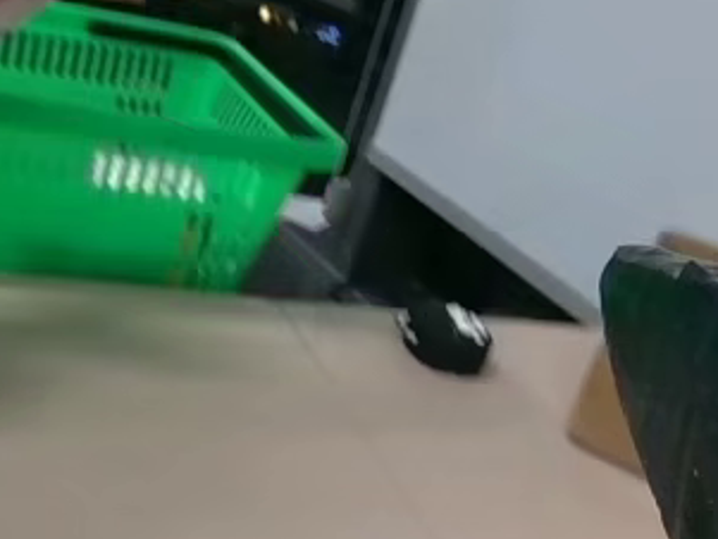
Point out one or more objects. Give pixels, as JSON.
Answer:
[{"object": "green basket", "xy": [32, 132]}]

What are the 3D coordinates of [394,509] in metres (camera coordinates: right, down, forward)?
(0.017, 0.121, 0.493)

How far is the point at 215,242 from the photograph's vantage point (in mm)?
660

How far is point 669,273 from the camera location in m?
0.097

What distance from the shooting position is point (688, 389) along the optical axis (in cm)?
9.1

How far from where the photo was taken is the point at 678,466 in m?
0.093

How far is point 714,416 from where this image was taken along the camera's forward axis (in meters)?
0.087

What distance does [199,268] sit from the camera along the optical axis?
0.665 meters

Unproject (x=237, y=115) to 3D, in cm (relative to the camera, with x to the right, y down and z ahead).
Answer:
(-10.0, -12.7, 77.1)

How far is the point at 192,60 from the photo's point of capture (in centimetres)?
81.9

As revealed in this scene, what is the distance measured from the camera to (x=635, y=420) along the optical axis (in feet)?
0.338
